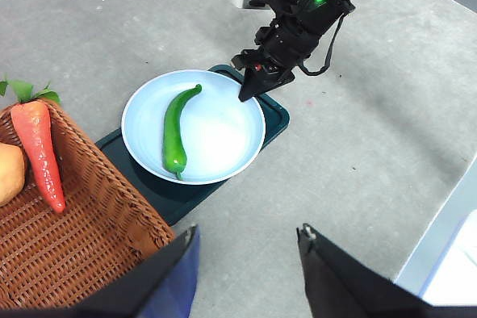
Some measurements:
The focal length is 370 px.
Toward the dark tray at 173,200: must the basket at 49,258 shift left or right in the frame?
right
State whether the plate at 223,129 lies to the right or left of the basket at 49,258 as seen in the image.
right
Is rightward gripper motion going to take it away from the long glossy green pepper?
Yes.
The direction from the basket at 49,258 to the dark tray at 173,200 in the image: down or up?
up
